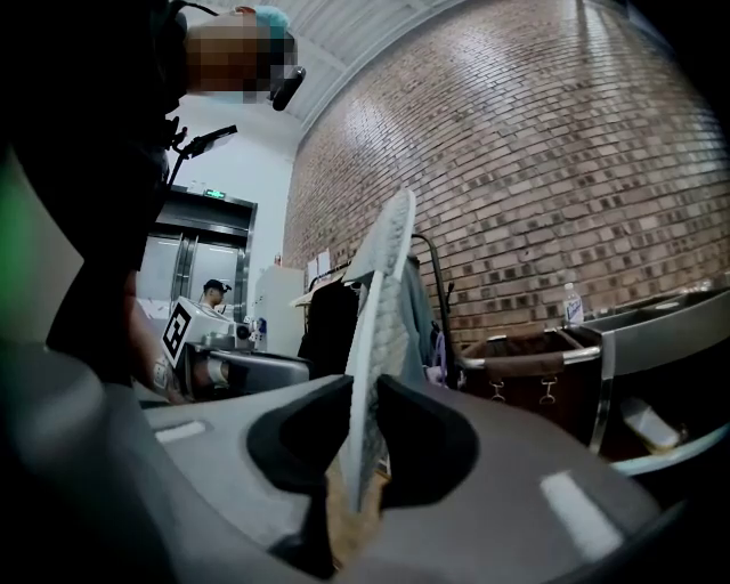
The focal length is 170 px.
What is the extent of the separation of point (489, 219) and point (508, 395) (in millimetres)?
741

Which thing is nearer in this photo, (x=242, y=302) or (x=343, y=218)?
(x=343, y=218)

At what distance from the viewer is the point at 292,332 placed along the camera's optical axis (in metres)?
1.755

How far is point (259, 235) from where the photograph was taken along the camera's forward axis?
2.470m

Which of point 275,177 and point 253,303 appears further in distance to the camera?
point 275,177

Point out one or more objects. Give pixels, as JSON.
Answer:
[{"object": "slipper", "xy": [382, 332]}]

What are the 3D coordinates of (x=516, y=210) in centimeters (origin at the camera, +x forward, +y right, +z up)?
(58.4, 66.6, 36.1)

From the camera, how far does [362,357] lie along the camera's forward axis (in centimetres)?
9.9

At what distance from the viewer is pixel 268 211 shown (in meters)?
2.604

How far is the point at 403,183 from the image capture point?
104.6 cm

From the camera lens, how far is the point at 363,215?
131.2 cm

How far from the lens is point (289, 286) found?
182.7cm

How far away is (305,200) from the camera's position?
2240 millimetres

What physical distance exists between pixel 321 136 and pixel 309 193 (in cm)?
120.4

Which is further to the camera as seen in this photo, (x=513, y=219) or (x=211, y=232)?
(x=211, y=232)

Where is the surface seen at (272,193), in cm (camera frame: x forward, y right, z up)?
(267.4, -171.9, 179.1)

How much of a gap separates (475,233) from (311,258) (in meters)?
1.615

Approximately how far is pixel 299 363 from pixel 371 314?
0.298 feet
